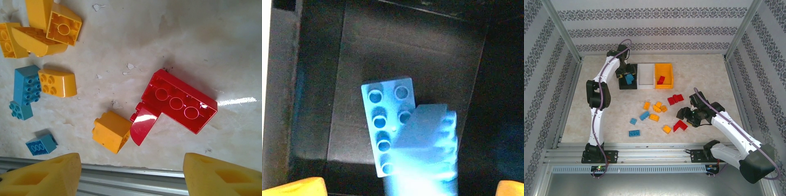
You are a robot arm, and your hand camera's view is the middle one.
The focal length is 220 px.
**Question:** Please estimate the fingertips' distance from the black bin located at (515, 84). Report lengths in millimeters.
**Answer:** 77

